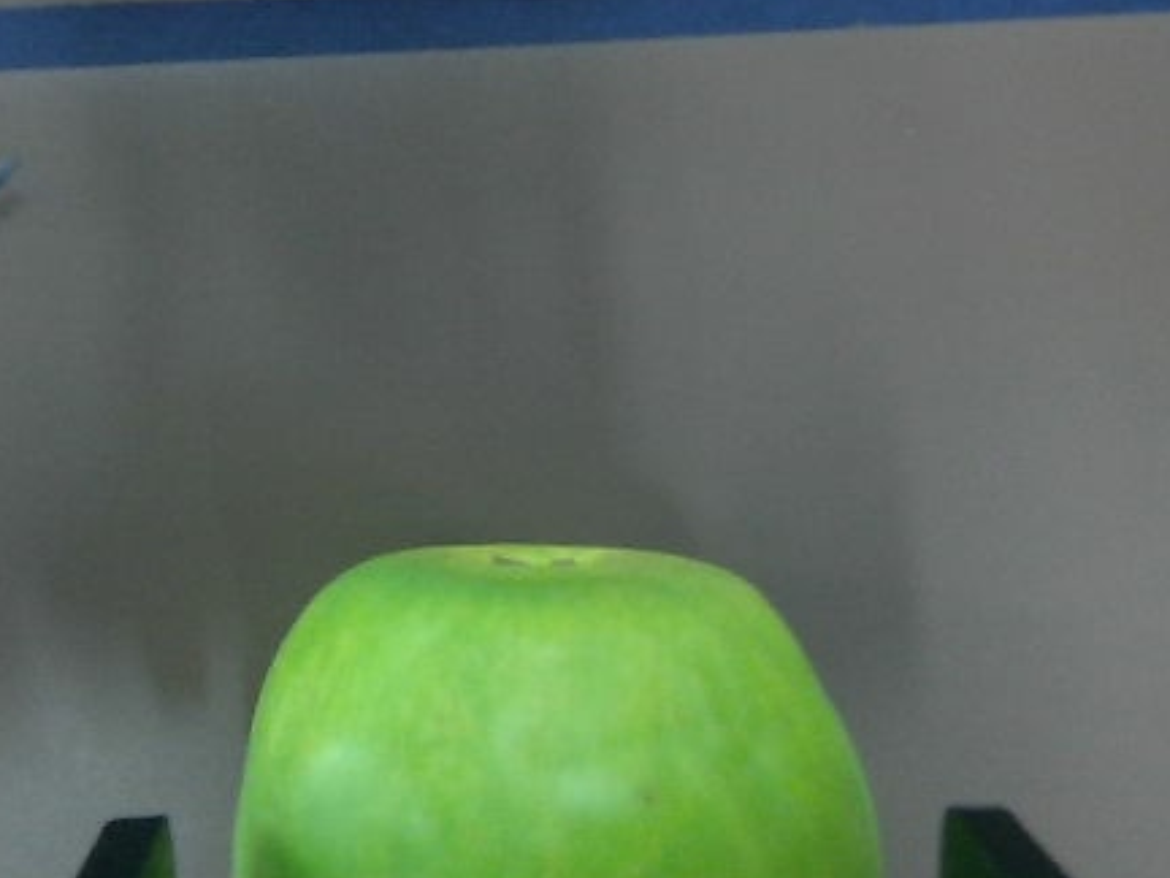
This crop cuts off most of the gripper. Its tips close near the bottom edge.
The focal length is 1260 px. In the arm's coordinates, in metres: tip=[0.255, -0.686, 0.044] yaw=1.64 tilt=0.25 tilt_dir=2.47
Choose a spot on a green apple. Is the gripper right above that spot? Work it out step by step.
Green apple: pixel (556, 798)
Going straight down, the gripper lands at: (549, 840)
Offset right in the picture ~ -0.003 m
Offset up in the picture ~ 0.009 m
Picture right, in the arm's axes = (cos(yaw), sin(yaw)) = (cos(1.64), sin(1.64)) = (-0.069, 0.998)
Picture up, in the arm's axes = (-sin(yaw), cos(yaw)) = (-0.998, -0.069)
Move = offset right * picture right + offset up * picture up = -0.003 * (-0.069, 0.998) + 0.009 * (-0.998, -0.069) = (-0.009, -0.004) m
Target = tip + move = (0.255, -0.686) + (-0.009, -0.004) = (0.246, -0.690) m
Length of the move = sqrt((-0.009)**2 + (-0.004)**2) = 0.010 m
Lined up (within 0.02 m)? 0.010 < 0.02, so yes
